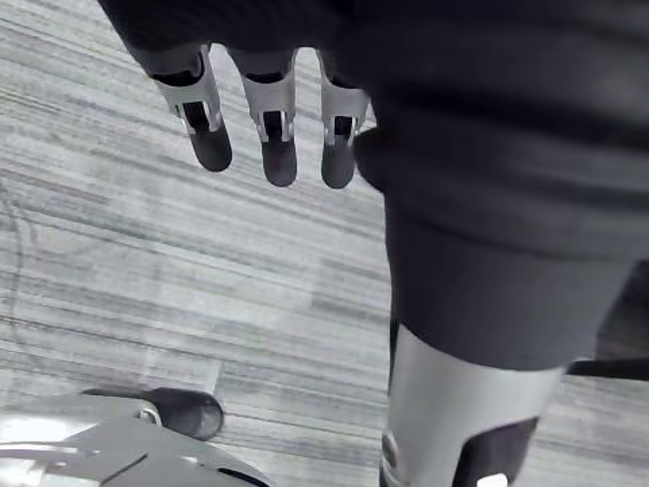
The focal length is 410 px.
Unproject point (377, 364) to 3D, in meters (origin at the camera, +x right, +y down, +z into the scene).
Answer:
(0.086, 0.195, 0.656)

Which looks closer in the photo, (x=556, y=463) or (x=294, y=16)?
(x=294, y=16)

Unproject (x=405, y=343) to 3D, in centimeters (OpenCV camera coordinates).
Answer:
(1.6, 1.9, 7.8)

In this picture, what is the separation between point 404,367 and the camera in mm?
79

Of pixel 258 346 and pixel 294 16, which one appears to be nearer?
pixel 294 16

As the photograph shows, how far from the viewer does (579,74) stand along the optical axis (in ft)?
0.152

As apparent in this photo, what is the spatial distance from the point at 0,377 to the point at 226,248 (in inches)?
11.85

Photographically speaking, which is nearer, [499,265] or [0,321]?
[499,265]

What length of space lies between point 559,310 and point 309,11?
0.061 m

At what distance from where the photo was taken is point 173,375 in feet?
1.864

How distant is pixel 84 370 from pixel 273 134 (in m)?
0.509

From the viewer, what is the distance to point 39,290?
1.794 ft

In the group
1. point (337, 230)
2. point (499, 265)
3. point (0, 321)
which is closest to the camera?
point (499, 265)

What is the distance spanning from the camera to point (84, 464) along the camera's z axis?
0.209 m

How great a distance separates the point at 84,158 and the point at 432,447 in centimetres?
64.0

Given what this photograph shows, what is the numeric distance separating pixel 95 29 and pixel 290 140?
2.011ft

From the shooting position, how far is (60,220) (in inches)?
22.33

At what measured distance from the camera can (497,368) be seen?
0.066 meters

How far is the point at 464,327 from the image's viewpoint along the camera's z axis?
0.067 m

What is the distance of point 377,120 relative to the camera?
65 mm

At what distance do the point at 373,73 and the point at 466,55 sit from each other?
0.014 m

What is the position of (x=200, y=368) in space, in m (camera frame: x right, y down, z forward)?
(-0.169, 0.172, 0.579)

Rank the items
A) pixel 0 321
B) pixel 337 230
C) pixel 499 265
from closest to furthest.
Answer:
pixel 499 265 < pixel 0 321 < pixel 337 230
